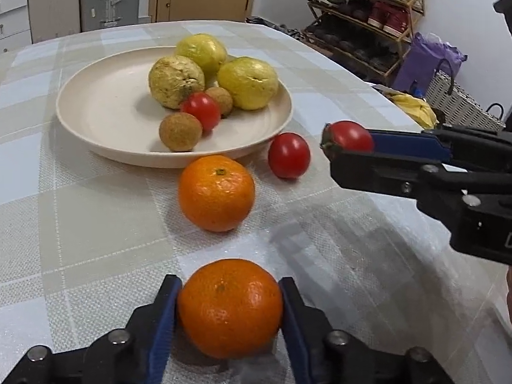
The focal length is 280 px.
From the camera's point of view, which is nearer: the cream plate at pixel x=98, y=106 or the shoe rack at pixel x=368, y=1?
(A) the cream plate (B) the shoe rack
(A)
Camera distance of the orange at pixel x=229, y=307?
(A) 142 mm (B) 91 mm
(B)
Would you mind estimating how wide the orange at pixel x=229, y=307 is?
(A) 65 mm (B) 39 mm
(B)
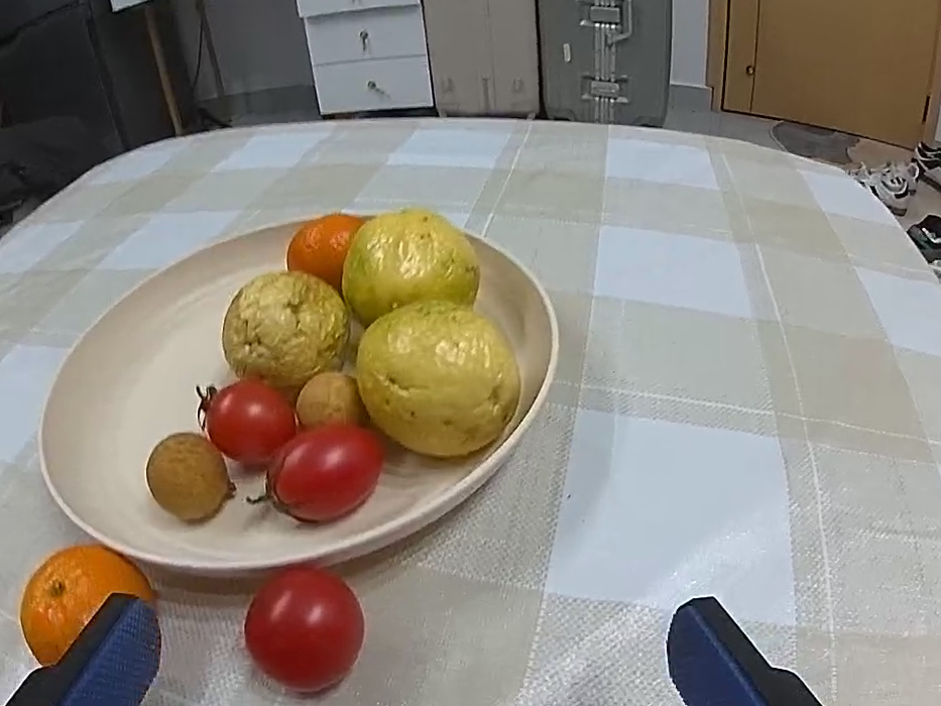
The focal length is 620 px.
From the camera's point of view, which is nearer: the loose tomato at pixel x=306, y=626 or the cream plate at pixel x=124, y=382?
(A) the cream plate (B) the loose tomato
(B)
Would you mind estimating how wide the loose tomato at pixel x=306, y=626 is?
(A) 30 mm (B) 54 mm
(A)
